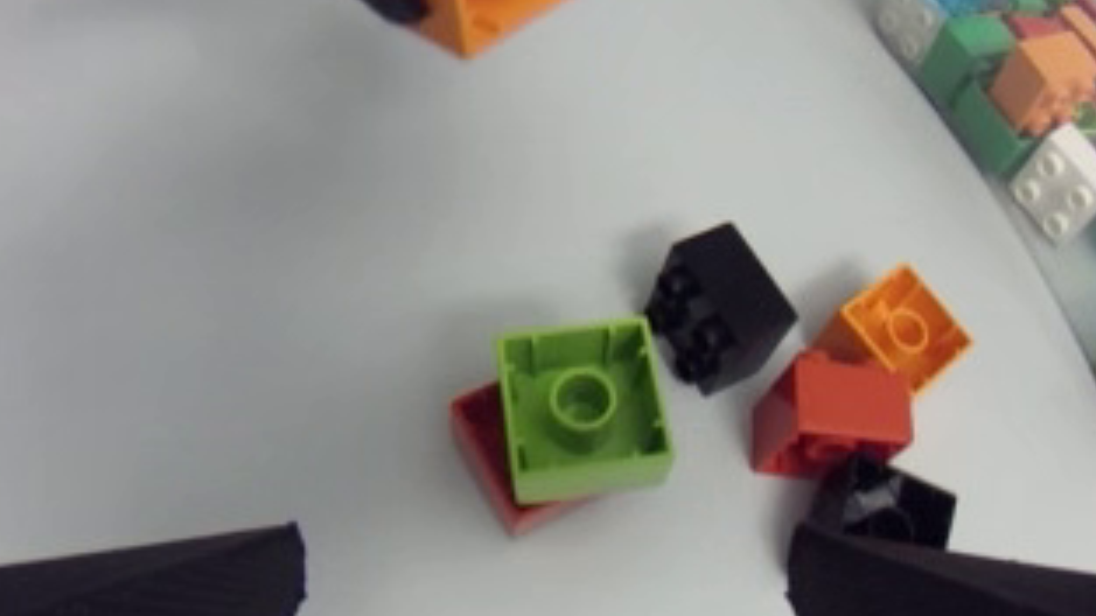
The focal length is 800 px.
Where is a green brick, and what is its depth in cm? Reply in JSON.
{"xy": [576, 376], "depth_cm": 16.1}
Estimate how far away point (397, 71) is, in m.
0.255
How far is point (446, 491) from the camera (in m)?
0.192
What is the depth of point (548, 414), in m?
0.162
